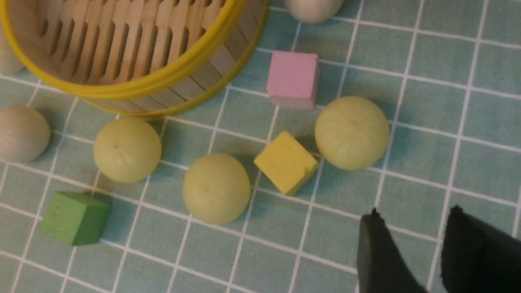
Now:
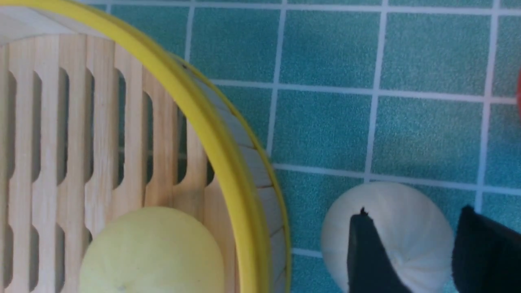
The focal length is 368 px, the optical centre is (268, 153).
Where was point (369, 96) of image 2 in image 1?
out of view
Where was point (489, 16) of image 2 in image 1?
out of view
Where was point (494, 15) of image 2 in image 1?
out of view
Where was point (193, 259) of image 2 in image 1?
out of view
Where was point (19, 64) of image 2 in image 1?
out of view
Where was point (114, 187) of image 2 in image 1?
out of view
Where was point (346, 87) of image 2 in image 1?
out of view
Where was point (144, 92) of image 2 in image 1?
out of view
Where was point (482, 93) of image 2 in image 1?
out of view
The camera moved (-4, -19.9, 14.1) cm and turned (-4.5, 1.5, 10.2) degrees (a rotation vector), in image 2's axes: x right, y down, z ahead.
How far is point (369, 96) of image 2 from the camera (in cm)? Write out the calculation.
In image 1: out of view, so can't triangulate
Depth by eye ≈ 17.5 cm
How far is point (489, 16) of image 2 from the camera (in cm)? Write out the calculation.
In image 1: out of view, so can't triangulate
Depth by eye ≈ 16.6 cm
